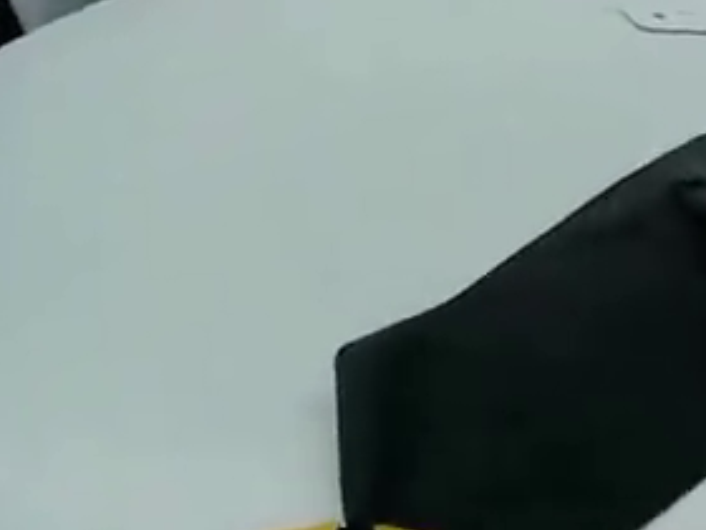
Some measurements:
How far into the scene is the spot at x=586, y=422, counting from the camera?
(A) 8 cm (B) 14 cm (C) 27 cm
(B) 14 cm
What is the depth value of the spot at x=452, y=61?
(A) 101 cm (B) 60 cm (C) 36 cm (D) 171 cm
(C) 36 cm
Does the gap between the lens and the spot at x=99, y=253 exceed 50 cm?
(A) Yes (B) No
(B) No
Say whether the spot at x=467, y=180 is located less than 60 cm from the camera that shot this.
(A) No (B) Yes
(B) Yes
